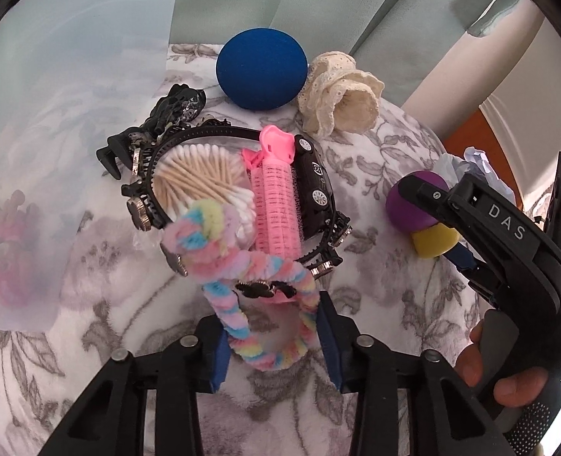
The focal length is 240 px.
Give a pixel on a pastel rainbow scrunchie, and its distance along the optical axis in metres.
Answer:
(271, 329), 0.119 metres

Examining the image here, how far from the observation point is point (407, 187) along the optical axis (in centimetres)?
14.3

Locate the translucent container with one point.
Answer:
(47, 165)

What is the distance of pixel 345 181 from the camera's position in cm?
18.7

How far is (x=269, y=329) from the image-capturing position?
118 millimetres

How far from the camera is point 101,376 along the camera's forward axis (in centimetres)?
4.7

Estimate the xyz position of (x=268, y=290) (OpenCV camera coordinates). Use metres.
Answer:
(-0.005, 0.025, 0.093)

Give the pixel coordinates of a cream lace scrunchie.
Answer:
(342,93)

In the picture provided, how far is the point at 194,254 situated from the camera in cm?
6.8

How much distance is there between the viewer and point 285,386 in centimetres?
10.6

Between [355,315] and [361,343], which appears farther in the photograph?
[355,315]

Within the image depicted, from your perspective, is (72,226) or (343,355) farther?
(72,226)

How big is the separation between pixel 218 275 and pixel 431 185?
13.3 centimetres

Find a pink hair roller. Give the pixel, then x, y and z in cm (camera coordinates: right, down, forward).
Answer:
(279, 207), at (-0.1, -1.1, 12.4)

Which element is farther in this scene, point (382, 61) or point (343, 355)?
point (382, 61)

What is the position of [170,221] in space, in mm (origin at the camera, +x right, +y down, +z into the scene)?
(-46, -3, 91)

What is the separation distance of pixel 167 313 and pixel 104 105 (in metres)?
0.208

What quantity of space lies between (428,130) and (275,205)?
359 millimetres

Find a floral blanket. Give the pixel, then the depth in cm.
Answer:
[371,188], 19.3 cm

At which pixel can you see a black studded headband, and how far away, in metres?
(149, 188), 0.094 metres

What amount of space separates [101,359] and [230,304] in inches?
3.39

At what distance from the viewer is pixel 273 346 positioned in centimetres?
11.5

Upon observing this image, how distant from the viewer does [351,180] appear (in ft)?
0.622
